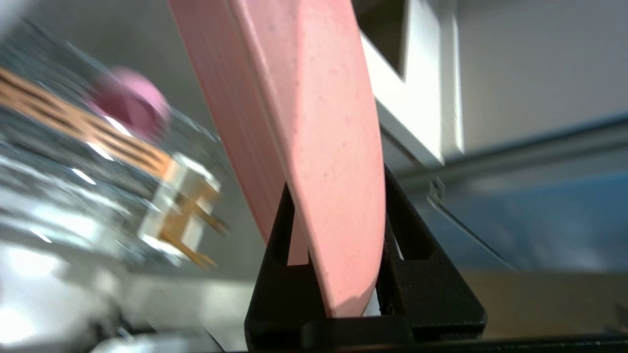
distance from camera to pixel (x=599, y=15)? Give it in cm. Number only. 59.3
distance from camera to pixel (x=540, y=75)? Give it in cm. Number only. 61.3
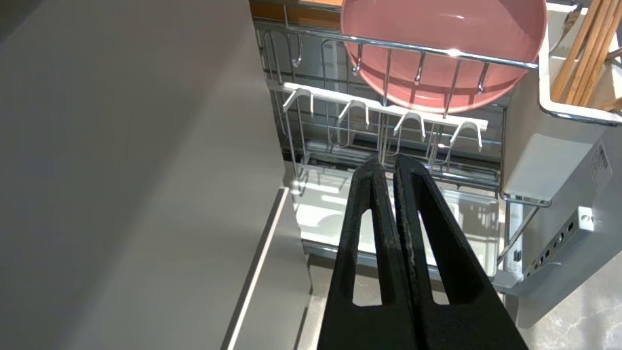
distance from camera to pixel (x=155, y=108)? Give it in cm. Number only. 24.2
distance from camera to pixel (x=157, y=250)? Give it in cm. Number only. 27.1
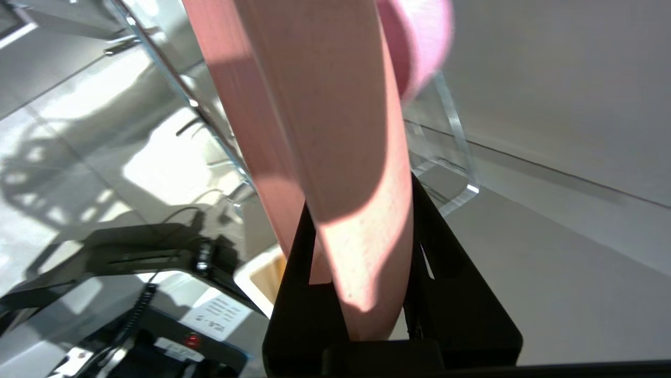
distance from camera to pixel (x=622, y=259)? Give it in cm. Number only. 37.5
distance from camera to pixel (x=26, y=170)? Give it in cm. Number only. 71.3
